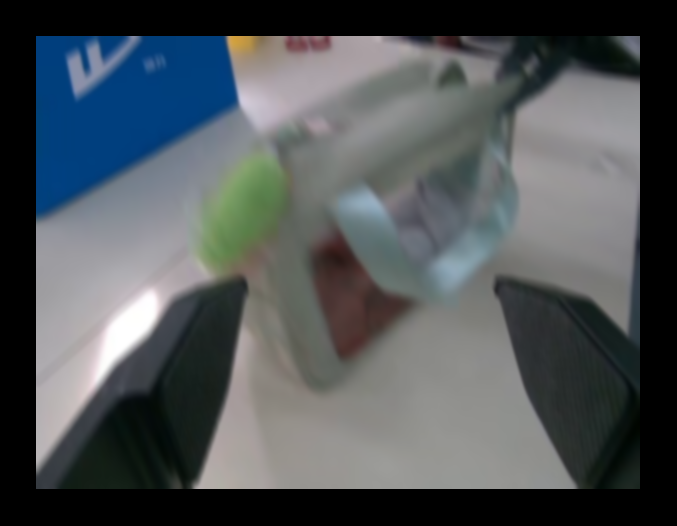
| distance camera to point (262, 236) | 180 millimeters |
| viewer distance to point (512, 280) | 96 millimeters |
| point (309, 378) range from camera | 257 millimeters |
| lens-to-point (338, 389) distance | 264 millimeters |
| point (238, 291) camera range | 94 millimeters |
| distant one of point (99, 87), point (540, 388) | point (99, 87) |
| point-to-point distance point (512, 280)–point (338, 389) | 193 millimeters |
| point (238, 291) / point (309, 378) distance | 178 millimeters |
